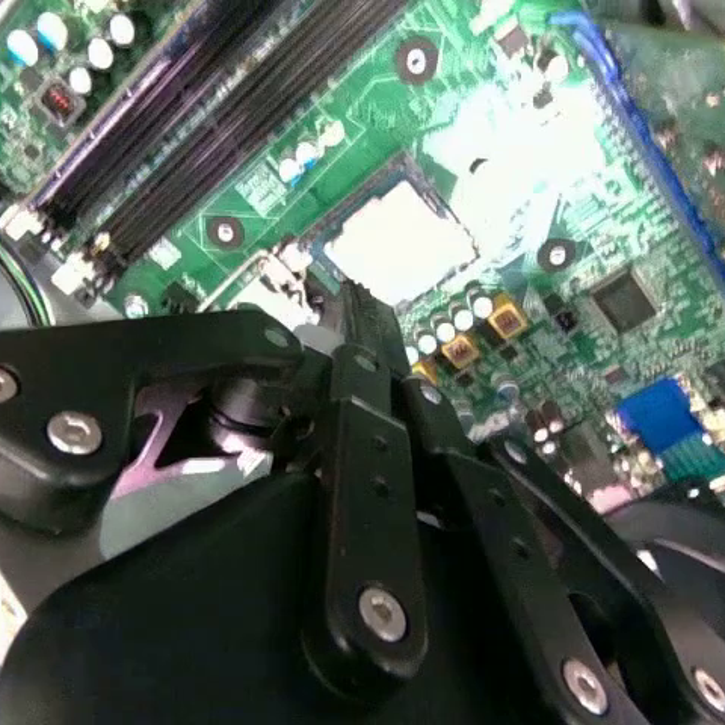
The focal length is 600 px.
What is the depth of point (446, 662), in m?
0.071
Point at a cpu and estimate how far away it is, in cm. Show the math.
Pixel: (399, 242)
Edges: (361, 208), (437, 284)
Apparent size = sqrt((437 - 361)^2 + (284 - 208)^2) = 107 px
Actual size: about 3.5 cm
Distance = focal length * actual size / apparent size = 600 * 3.5 / 107 = 19.6 cm
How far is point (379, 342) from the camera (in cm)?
14.3
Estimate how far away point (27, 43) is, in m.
0.155
